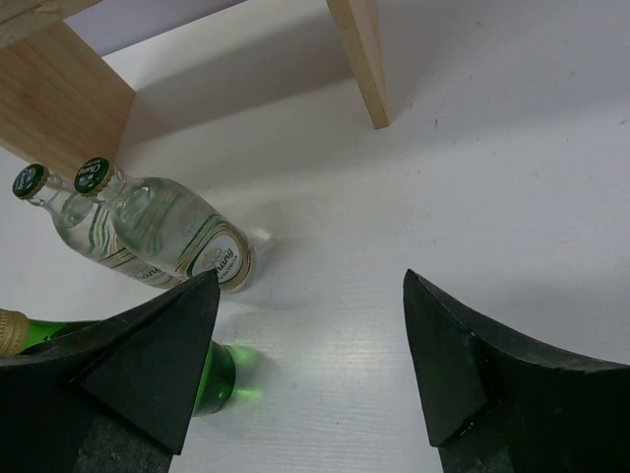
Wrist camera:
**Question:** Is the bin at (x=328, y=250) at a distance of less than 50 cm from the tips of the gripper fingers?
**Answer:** No bin visible.

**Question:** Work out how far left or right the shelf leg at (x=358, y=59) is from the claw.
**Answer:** 3.3 cm to the right.

